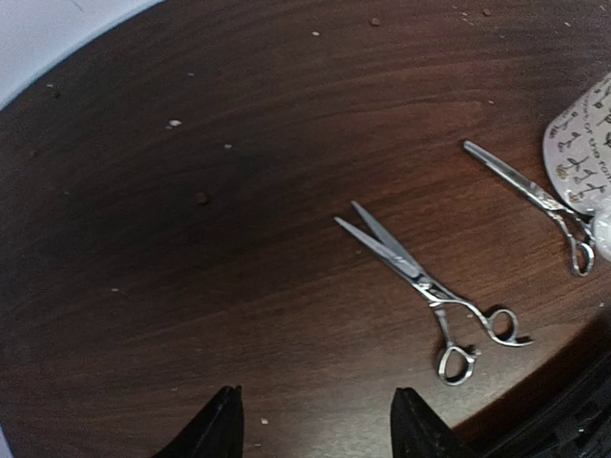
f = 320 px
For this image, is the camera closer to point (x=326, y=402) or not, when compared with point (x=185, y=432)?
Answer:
no
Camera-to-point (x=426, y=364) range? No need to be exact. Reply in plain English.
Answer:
About 20 cm.
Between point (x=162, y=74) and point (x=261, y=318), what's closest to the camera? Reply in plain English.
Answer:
Point (x=261, y=318) is closest.
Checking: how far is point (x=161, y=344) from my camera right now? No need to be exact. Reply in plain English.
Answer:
That's 21 cm.
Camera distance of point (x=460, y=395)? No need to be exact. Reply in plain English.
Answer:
19 cm, roughly.
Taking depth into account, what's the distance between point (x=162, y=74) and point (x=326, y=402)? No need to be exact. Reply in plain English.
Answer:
Looks like 30 cm.
